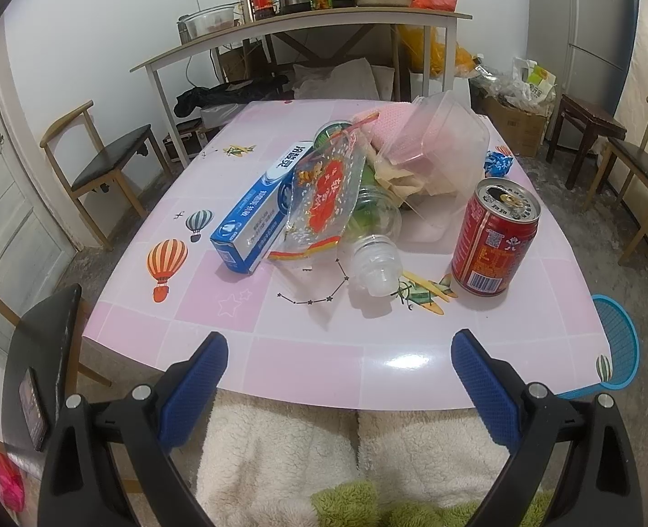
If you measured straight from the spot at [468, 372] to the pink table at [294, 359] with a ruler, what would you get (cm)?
15.7 centimeters or so.
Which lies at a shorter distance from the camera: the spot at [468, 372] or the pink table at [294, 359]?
The nearer one is the spot at [468, 372].
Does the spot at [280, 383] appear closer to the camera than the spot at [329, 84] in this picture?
Yes
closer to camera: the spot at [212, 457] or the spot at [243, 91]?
The spot at [212, 457] sits closer.
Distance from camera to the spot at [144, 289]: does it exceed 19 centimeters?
Yes
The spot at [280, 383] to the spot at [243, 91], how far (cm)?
Somewhere around 109.8 centimeters.
